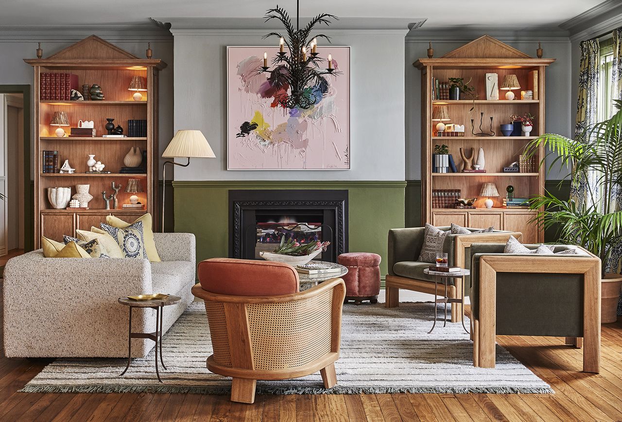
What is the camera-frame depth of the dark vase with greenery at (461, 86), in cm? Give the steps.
Edge pixels: (449, 88), (474, 88)
Actual size across the view ≈ 29.2 cm
Apparent size = 474 − 449 = 25 px
Focal length ≈ 590 px
Distance = focal length × actual size / apparent size = 590 × 29.2 / 25 = 689.1 cm
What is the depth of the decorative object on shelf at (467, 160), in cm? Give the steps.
Edge pixels: (462, 148), (462, 170)
Actual size across the view ≈ 26.1 cm
Apparent size = 170 − 148 = 22 px
Distance = focal length × actual size / apparent size = 590 × 26.1 / 22 = 700.0 cm
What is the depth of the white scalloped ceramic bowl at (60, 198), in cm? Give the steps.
Edge pixels: (47, 195), (71, 195)
Actual size across the view ≈ 26.9 cm
Apparent size = 71 − 47 = 24 px
Distance = focal length × actual size / apparent size = 590 × 26.9 / 24 = 661.3 cm
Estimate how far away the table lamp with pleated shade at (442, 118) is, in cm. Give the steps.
Edge pixels: (441, 104), (441, 132)
Actual size across the view ≈ 32.3 cm
Apparent size = 132 − 104 = 28 px
Distance = focal length × actual size / apparent size = 590 × 32.3 / 28 = 680.6 cm
